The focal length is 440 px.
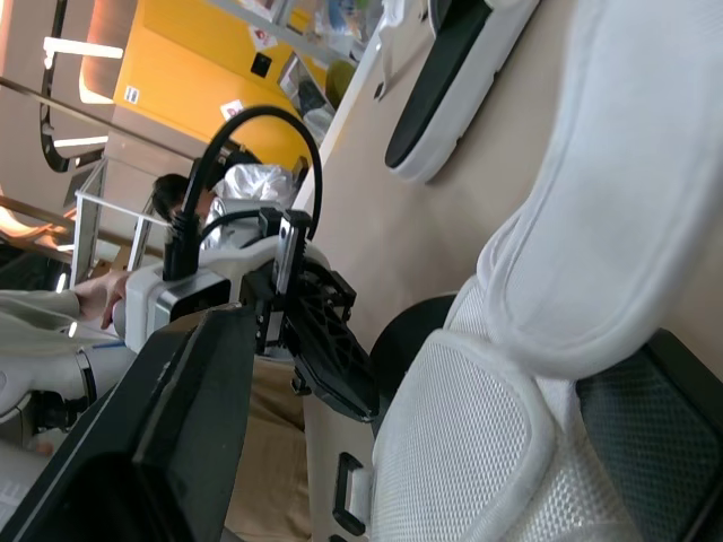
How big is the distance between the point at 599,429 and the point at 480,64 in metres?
0.248

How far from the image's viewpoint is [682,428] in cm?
6.0

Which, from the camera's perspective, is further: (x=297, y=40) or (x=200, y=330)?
(x=297, y=40)

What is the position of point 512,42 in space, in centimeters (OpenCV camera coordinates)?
(9.0, -14.1, 26.7)

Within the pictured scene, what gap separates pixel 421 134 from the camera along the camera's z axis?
0.287m

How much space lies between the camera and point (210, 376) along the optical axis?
0.068 m

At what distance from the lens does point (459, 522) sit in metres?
0.100

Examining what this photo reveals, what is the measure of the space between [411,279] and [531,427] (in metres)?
0.193

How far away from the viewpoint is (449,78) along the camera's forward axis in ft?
0.898

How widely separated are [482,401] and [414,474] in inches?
1.55

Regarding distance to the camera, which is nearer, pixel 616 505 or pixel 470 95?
pixel 616 505

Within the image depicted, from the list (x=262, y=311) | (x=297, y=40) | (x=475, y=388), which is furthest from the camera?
(x=297, y=40)

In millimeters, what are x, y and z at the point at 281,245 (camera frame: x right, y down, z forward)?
(-41, -13, 220)

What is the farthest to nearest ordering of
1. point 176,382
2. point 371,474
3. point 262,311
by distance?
point 262,311, point 371,474, point 176,382

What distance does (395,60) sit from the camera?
0.484 metres

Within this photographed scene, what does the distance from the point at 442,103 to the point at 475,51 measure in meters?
0.035

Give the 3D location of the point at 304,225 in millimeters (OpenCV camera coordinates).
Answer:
(-29, -23, 216)

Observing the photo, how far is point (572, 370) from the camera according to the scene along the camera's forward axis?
2.97 inches

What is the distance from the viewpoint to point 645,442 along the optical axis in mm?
67

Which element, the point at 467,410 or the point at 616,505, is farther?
the point at 467,410

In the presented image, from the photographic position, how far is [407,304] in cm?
27.3

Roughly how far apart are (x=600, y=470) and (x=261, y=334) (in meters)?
0.180
